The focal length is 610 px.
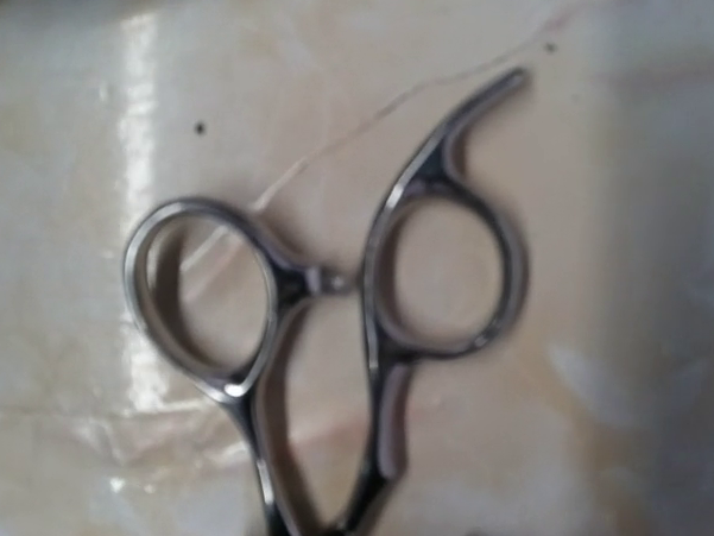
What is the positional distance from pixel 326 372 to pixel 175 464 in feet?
0.10

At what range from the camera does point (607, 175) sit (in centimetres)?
8.3

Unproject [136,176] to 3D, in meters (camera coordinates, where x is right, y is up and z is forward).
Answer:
(-0.033, 0.014, 0.088)

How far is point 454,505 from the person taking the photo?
9.1 centimetres

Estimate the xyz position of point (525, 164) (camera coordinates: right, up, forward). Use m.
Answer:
(0.024, 0.015, 0.084)

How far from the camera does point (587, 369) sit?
0.09 m

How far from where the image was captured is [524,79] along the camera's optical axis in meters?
0.08

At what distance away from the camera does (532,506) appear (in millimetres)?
90

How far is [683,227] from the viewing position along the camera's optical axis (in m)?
0.08

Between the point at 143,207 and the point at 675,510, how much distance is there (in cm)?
9.8

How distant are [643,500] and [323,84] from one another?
8.2 cm

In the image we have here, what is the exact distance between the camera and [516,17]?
81mm

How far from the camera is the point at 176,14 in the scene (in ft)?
0.28

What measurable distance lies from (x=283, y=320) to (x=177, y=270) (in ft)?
0.06

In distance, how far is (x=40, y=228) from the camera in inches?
3.54

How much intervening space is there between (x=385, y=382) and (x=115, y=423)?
4.5 centimetres

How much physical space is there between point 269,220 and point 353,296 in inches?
0.65

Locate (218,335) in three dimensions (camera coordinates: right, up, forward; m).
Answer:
(-0.021, -0.010, 0.090)
